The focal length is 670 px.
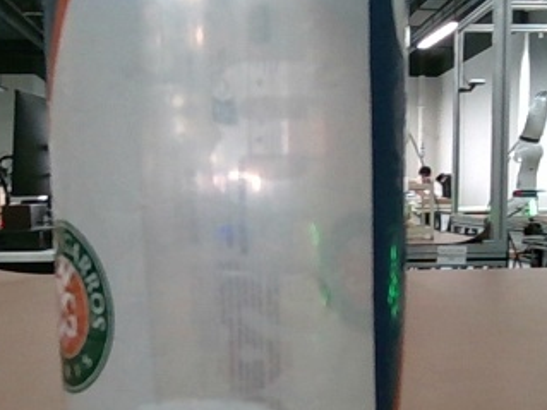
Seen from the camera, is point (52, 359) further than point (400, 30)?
Yes

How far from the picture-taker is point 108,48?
0.363ft

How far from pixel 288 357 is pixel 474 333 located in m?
0.583

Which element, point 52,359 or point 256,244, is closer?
point 256,244

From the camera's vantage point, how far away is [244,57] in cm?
10.8

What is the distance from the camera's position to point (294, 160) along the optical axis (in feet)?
0.357

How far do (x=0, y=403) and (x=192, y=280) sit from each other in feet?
1.277

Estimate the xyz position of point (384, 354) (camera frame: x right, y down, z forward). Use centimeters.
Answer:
(2.0, 2.6, 11.6)

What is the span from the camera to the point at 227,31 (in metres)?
0.108

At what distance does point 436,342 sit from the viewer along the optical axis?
614 mm

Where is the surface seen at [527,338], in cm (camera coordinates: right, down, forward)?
(24.2, 12.7, 61.9)

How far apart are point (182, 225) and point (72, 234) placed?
2.2cm

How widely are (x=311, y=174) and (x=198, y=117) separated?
2.0 cm

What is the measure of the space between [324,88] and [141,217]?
0.120 feet

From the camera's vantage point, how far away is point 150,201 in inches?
4.28

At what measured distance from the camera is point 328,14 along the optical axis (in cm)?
11.1

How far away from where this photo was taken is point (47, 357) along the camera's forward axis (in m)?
0.569

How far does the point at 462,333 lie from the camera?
0.648 metres

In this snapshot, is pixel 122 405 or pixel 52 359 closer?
pixel 122 405

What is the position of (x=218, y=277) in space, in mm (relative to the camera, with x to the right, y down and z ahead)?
(-9, 12, 107)
